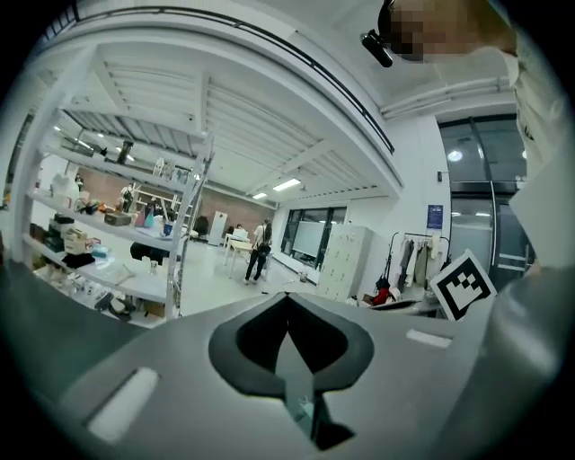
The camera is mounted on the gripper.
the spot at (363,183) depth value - 2.99m
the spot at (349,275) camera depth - 2.69m
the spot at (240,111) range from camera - 1.66m
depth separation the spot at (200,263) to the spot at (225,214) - 2.38m
